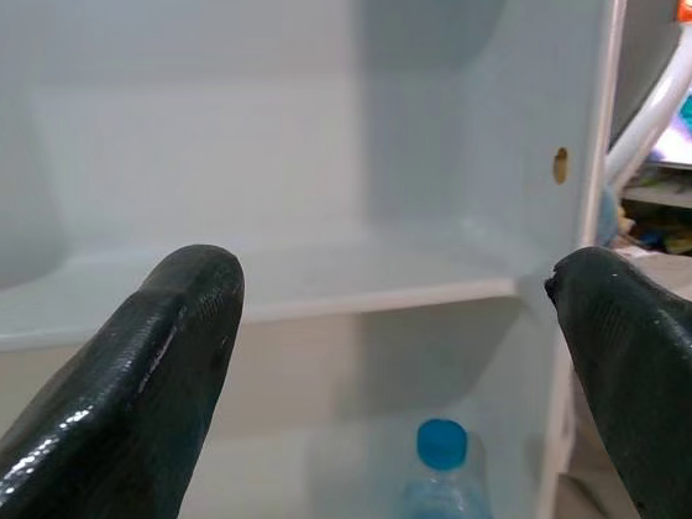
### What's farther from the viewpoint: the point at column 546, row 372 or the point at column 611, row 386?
point at column 546, row 372

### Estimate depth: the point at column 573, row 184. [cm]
18.7

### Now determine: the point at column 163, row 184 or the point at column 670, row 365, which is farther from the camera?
point at column 163, row 184

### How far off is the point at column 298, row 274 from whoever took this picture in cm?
23.5

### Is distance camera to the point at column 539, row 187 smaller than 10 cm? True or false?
False

